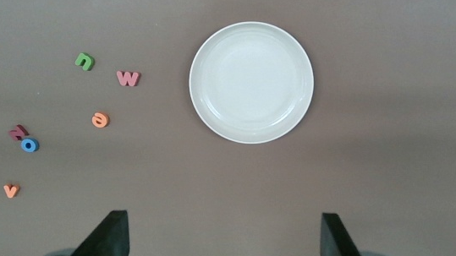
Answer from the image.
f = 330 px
Q: Determine whether the plate is wider than 0.3 m. (yes/no)
A: no
